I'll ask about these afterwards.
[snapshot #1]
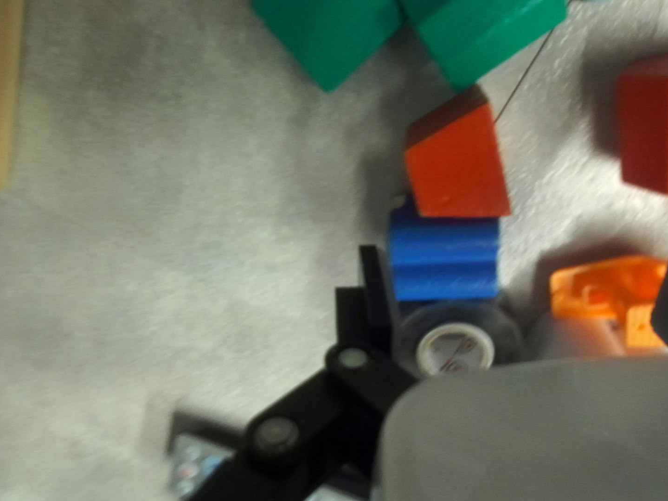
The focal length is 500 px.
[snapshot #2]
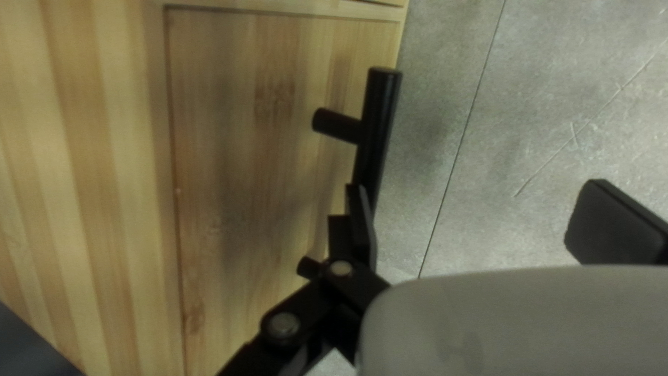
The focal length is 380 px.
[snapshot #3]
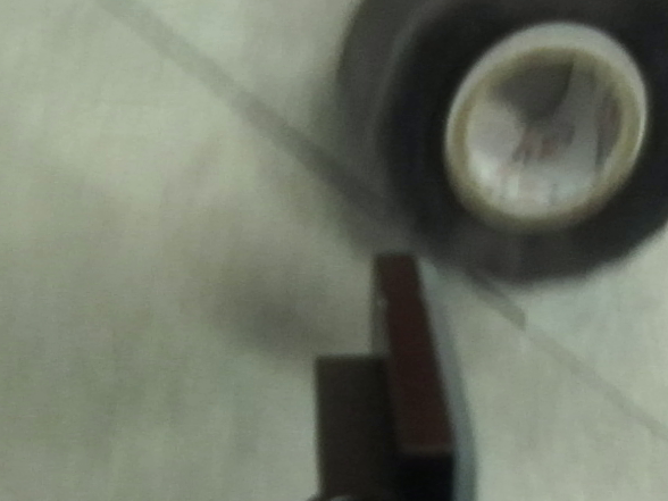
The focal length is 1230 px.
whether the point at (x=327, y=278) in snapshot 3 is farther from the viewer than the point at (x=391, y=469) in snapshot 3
Yes.

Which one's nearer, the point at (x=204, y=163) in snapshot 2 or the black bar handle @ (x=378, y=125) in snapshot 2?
point at (x=204, y=163) in snapshot 2

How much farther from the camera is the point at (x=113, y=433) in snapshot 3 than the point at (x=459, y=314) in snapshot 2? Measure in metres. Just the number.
0.177

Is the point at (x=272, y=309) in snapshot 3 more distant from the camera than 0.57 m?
No.

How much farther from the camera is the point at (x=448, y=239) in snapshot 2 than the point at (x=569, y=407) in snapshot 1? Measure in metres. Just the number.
0.163

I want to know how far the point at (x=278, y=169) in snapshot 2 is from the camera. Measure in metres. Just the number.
0.146

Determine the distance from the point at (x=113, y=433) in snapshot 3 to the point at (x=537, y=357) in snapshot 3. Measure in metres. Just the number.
0.088

